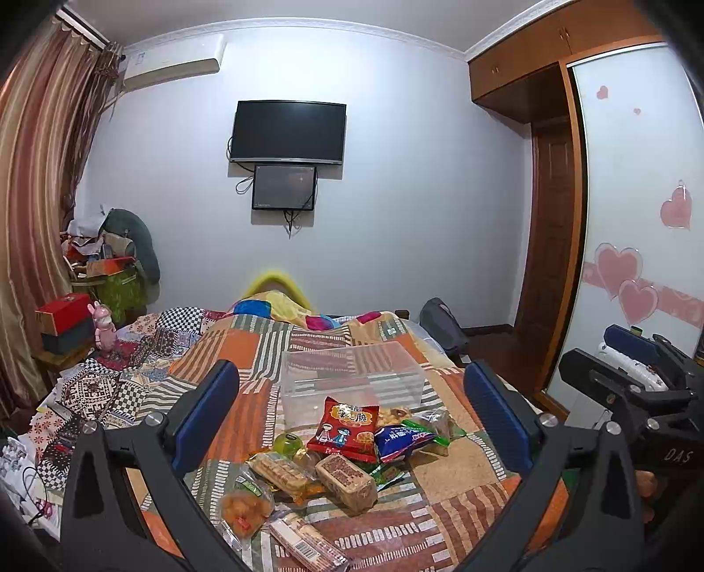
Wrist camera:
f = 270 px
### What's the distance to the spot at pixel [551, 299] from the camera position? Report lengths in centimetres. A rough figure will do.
176

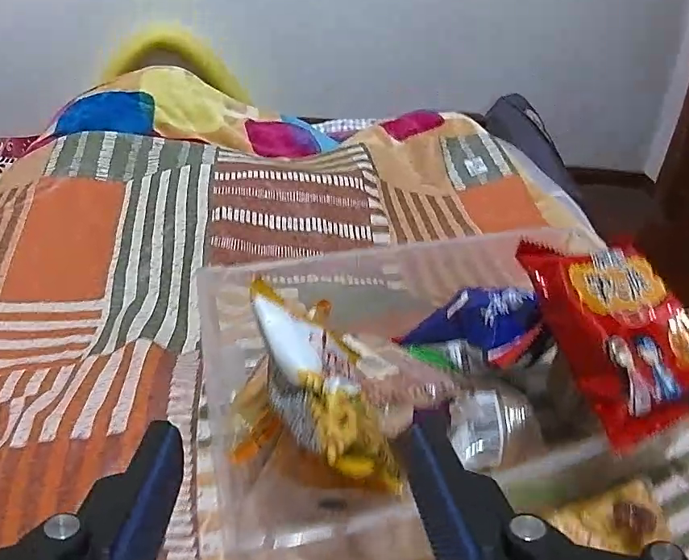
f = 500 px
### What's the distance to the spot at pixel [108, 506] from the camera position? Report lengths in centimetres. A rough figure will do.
7

